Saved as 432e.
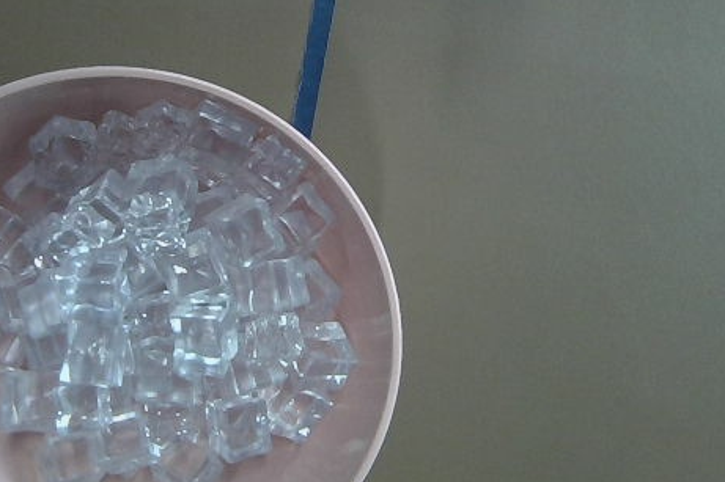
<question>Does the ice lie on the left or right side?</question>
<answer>left</answer>
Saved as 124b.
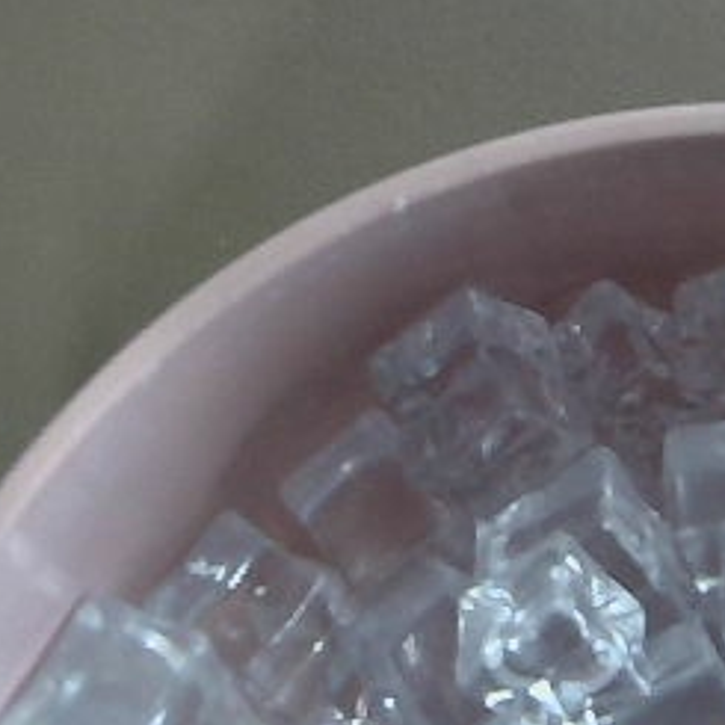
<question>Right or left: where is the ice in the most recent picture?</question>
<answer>right</answer>
